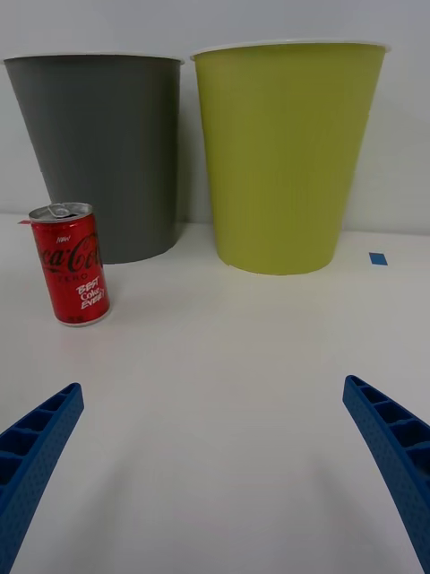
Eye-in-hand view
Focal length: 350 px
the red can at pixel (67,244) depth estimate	28.8 cm.
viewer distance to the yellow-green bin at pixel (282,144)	33.7 cm.
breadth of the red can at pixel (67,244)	4.9 cm.
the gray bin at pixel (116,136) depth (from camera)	37.4 cm.
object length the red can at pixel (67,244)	11.0 cm.
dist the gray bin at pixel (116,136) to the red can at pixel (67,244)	15.3 cm.
